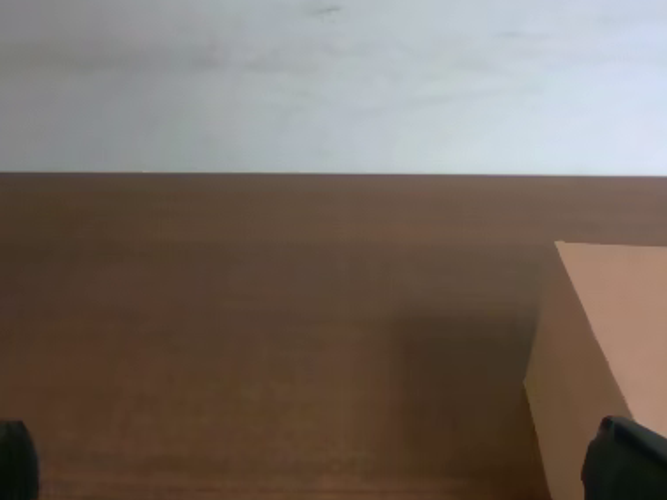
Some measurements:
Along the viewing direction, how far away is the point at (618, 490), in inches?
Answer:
approximately 3.4 in
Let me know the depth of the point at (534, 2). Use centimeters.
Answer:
approximately 54.4 cm
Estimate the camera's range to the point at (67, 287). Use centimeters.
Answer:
approximately 45.1 cm
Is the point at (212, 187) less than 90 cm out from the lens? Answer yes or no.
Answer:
yes
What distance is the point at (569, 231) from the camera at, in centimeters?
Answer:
approximately 51.8 cm
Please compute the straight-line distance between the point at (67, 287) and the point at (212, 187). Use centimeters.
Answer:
approximately 20.5 cm
